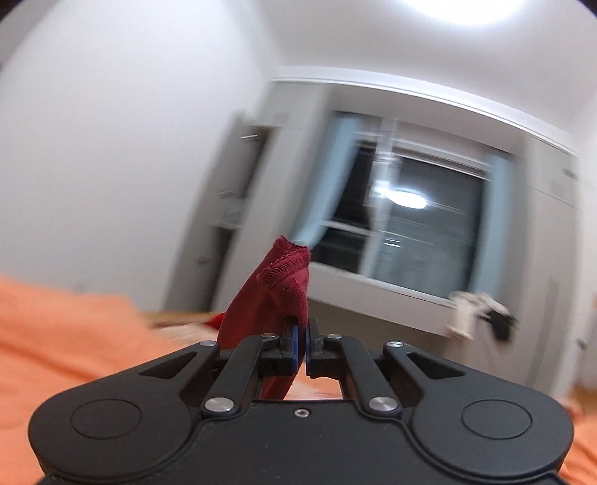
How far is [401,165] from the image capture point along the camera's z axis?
2692mm

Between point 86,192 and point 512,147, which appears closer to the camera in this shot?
point 86,192

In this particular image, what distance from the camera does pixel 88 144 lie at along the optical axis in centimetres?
99.4

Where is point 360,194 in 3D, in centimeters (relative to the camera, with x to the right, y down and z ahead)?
(51.7, -60.3, 256.0)

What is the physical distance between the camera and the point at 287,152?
6.855 ft

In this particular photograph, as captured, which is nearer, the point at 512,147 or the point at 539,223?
the point at 539,223

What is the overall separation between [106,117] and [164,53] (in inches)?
21.32

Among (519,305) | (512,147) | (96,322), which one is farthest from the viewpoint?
(512,147)

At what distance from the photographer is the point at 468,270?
7.938 feet

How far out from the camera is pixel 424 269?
2517 mm

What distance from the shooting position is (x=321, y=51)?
6.493 feet

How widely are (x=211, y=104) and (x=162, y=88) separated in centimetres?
48.1

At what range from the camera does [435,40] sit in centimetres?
144.2

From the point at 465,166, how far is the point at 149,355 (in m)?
2.936

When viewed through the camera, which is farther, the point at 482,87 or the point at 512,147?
the point at 512,147

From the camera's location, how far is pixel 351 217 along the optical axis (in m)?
2.571

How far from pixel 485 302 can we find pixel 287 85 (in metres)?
2.467

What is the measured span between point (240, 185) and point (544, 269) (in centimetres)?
257.1

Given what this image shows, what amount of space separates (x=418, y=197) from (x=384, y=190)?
1.254 feet

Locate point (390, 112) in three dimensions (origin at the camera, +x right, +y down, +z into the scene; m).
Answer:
(0.793, -1.354, 2.269)

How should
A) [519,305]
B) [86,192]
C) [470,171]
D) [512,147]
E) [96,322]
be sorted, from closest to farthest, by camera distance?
[96,322] < [86,192] < [519,305] < [512,147] < [470,171]

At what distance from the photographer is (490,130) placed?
74.78 inches

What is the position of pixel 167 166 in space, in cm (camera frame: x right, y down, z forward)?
(-88.6, -58.8, 157.2)
